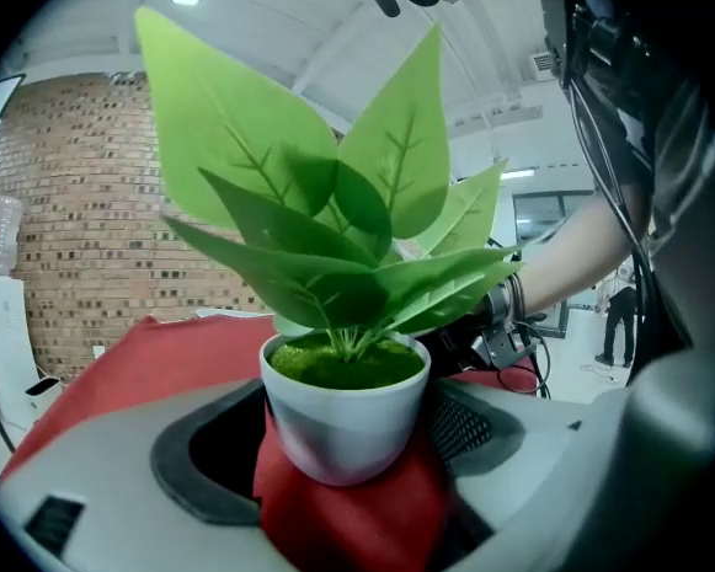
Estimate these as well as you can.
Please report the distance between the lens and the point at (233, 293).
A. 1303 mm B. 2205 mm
A
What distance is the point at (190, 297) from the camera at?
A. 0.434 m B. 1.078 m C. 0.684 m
B
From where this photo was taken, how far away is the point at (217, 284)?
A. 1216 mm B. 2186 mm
A
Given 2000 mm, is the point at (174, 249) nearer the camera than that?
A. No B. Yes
B
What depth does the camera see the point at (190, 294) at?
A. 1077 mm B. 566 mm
A
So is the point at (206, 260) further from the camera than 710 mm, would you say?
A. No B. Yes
B
